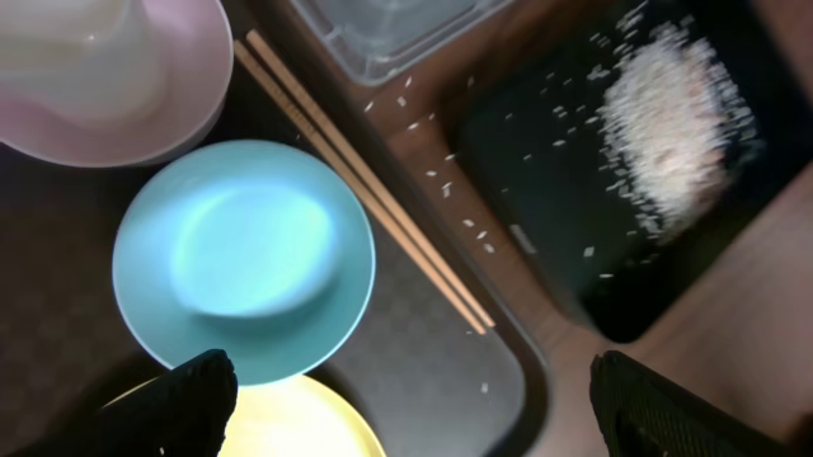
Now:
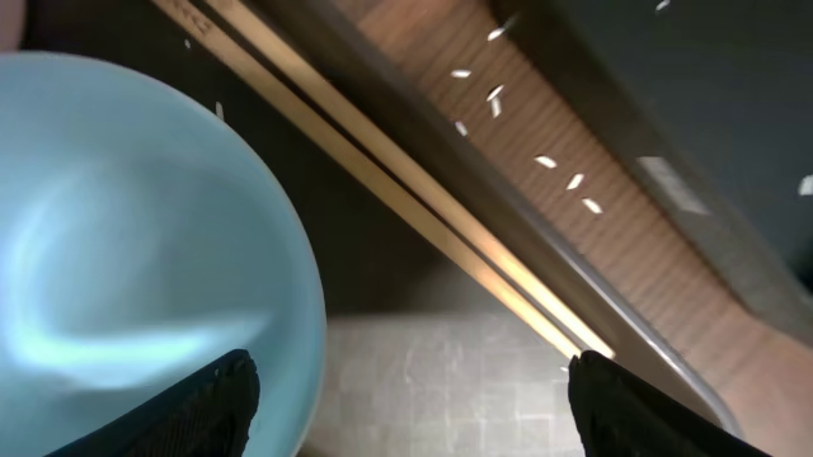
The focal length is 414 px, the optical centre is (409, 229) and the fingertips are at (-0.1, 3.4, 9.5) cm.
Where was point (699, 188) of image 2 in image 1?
[534, 241]
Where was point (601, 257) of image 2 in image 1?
[492, 275]
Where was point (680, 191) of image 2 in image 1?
[526, 241]
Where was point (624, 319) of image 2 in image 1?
[501, 308]
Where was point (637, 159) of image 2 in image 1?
[509, 225]
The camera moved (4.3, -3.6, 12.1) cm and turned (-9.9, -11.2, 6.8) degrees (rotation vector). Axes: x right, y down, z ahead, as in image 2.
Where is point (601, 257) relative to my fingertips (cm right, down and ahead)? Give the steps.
In image 1: (492, 275)
Lens distortion: small
Without the rotation = (492, 275) rotated by (9.9, 11.2, -6.8) degrees = (581, 188)
Parallax in y = 188 - 257 = -69 px
Pixels from centre = 188 - 229 = -41 px
Depth = (focal length * move down - pixels from centre * move ahead) / parallax = (414 * (-3.6) - (-41) * 12.1) / (-69) = (-1490.4 - (-496.1)) / (-69) = -994.3 / (-69) = 14.4 cm
Right of the camera = (x - centre x) * depth / focal length = (601 - 409) * 14.4 / 414 = 6.7 cm
Down from the camera = (y - centre y) * depth / focal length = (257 - 229) * 14.4 / 414 = 1.0 cm
Offset = (right, down, depth) - fingertips = (6.7, 1.0, 14.4) - (-0.1, 3.4, 9.5) = (6.8, -2.4, 4.9) cm
Would closing now pinch that exact spot? no
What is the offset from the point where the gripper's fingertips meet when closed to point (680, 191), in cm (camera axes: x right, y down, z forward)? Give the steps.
In image 1: (526, 241)
Lens distortion: small
Without the rotation = (526, 241) rotated by (9.9, 11.2, -6.8) degrees = (618, 147)
Parallax in x = 618 - 680 = -62 px
Pixels from centre = 618 - 409 = 209 px
Depth = (focal length * move right - pixels from centre * move ahead) / parallax = (414 * 4.3 - 209 * 12.1) / (-62) = (1780.2 - 2528.9) / (-62) = -748.7 / (-62) = 12.1 cm
Right of the camera = (x - centre x) * depth / focal length = (680 - 409) * 12.1 / 414 = 7.9 cm
Down from the camera = (y - centre y) * depth / focal length = (191 - 229) * 12.1 / 414 = -1.1 cm
Offset = (right, down, depth) - fingertips = (7.9, -1.1, 12.1) - (-0.1, 3.4, 9.5) = (8.0, -4.5, 2.6) cm
Would closing now pinch that exact spot? no
